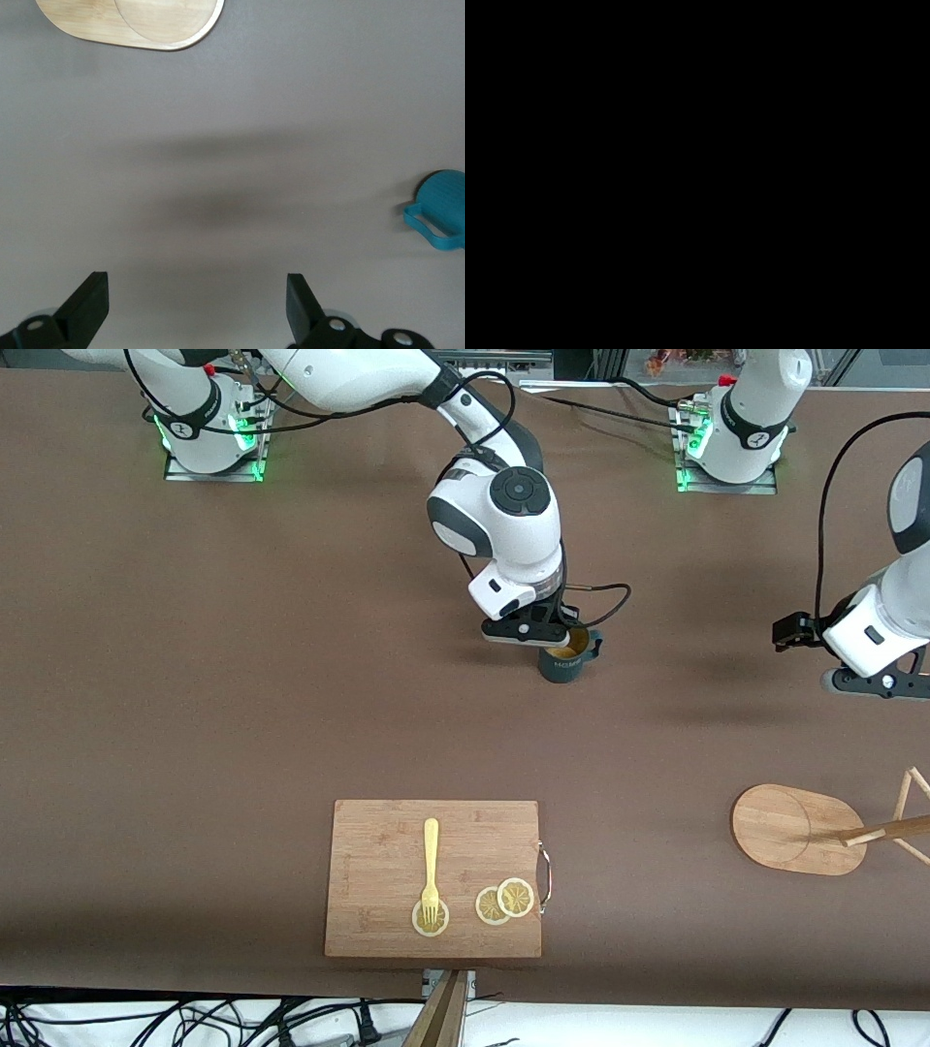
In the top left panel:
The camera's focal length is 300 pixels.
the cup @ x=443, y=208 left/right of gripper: right
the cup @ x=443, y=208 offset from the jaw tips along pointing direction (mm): 191
